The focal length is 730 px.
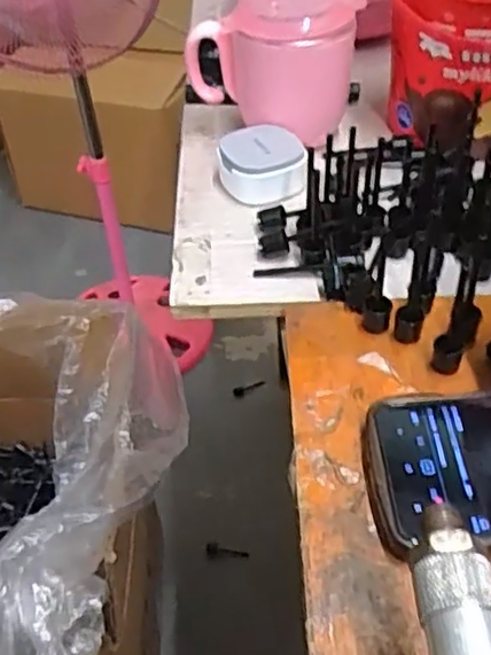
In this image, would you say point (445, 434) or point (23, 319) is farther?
point (23, 319)

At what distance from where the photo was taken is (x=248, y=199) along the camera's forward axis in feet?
1.574

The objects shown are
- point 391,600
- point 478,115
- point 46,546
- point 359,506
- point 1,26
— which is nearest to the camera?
point 391,600

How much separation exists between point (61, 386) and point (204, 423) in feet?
1.706

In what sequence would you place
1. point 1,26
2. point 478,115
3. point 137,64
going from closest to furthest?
1. point 478,115
2. point 1,26
3. point 137,64

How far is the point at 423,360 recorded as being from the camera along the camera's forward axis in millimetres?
368

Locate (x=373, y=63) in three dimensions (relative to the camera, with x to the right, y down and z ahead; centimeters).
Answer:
(10.9, -22.3, 62.5)

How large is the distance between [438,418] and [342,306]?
3.79 inches

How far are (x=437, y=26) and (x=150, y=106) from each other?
1064 millimetres

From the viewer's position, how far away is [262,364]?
53.12 inches

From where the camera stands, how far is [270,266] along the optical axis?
1.410 feet

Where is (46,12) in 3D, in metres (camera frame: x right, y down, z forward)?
(-0.248, -0.393, 0.927)

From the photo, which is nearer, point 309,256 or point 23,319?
point 309,256

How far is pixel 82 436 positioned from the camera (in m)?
0.806

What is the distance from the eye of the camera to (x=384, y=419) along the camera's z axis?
32.8cm

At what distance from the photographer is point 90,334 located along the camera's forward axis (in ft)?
2.522

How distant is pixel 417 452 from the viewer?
315 mm

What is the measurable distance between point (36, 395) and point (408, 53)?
0.624m

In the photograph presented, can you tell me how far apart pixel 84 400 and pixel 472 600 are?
0.626m

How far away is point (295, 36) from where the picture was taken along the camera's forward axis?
45.7 cm

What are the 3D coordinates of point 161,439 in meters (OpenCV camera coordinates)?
(-0.080, 0.107, 0.691)

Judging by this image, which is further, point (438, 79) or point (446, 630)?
point (438, 79)

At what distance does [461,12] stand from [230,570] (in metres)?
0.846
